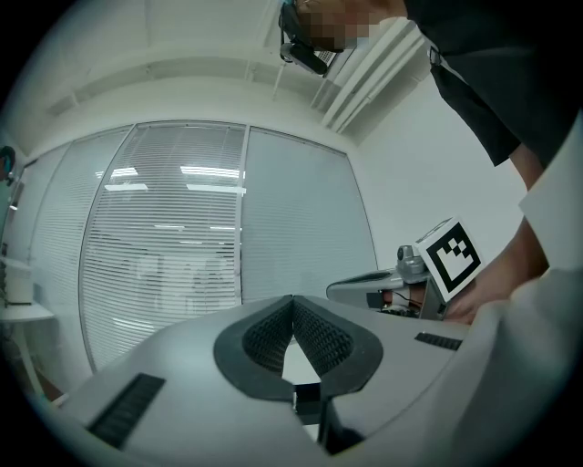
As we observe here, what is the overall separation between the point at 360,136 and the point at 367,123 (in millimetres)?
215

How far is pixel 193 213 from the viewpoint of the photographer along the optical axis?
27.37 inches

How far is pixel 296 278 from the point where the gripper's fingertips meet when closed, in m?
0.736

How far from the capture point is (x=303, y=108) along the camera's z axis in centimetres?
151.2

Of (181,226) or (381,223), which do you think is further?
(381,223)

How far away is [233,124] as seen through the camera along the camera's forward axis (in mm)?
993

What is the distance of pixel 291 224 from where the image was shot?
0.913 metres

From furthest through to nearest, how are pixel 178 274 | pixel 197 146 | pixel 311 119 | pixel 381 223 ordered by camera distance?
1. pixel 311 119
2. pixel 381 223
3. pixel 197 146
4. pixel 178 274

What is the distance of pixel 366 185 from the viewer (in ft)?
4.561

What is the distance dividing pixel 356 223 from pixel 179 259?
1323 millimetres

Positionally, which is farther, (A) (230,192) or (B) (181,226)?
(A) (230,192)

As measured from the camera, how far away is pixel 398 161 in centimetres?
106.1

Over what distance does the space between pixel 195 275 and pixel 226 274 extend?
166mm

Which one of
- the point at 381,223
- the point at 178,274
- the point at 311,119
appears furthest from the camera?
the point at 311,119

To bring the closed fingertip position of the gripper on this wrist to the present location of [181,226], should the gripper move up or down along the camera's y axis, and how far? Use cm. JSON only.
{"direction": "up", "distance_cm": 8.9}

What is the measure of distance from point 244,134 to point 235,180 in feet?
1.682

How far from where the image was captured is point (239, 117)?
104.4 centimetres

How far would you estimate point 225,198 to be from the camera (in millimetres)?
791

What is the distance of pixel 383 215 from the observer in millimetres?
1170

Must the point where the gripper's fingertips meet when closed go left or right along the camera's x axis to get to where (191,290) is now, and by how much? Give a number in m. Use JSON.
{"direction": "left", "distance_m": 0.524}

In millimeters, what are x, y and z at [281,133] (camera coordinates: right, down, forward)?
(-110, -966, 1163)

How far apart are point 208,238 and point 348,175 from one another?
4.631 feet

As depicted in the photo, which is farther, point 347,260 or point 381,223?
point 381,223

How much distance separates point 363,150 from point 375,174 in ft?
1.468

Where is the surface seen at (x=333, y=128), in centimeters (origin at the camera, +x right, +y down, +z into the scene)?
(56.3, -142.5, 155.9)

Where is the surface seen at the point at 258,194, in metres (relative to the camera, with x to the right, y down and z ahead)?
(-0.228, -0.256, 0.886)

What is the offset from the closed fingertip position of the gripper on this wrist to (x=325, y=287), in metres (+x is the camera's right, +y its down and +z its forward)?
(0.213, 0.311, 0.753)
